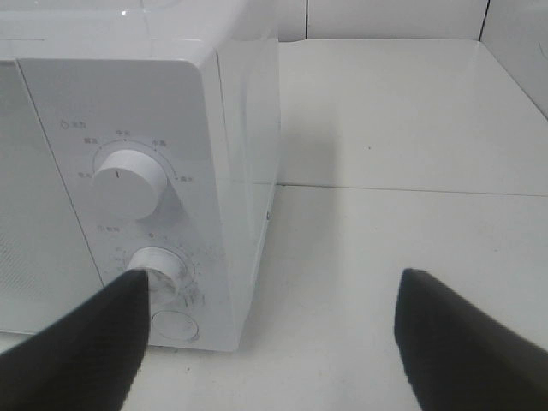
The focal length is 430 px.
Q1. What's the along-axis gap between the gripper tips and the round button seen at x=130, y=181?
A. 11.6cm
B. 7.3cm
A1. A. 11.6cm

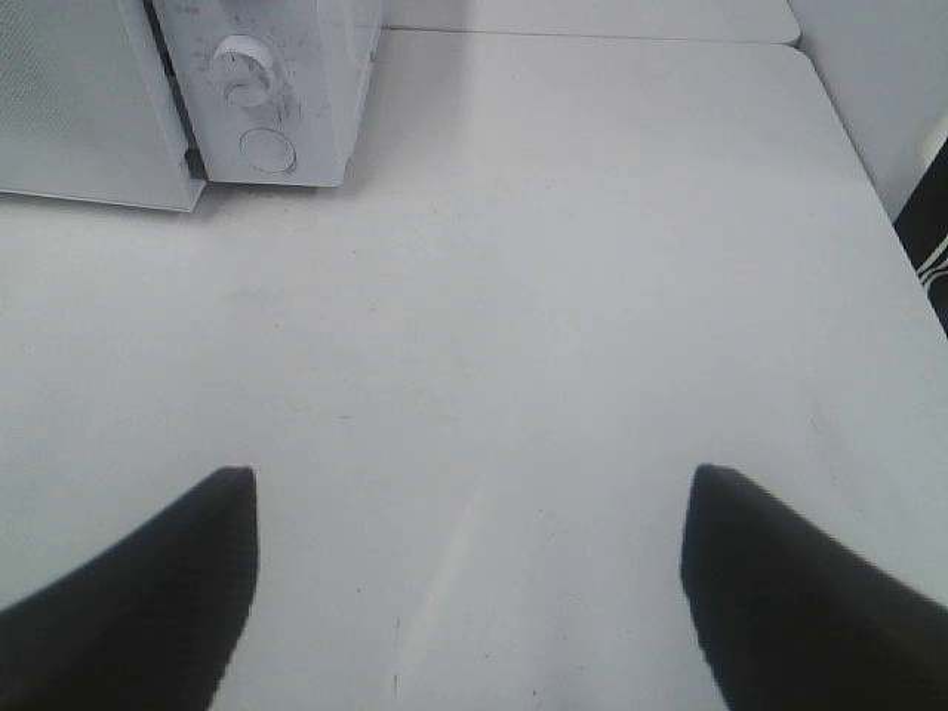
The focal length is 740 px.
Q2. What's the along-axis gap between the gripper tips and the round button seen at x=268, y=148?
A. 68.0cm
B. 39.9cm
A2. B. 39.9cm

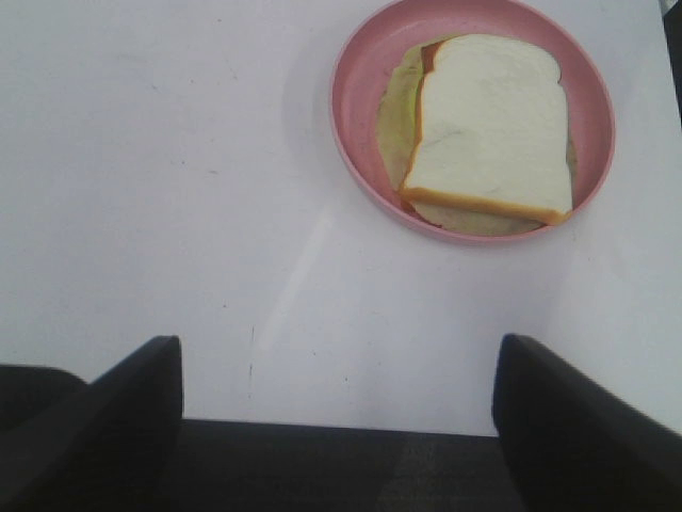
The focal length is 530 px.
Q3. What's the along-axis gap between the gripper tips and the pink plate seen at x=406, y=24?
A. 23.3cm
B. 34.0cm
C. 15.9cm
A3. B. 34.0cm

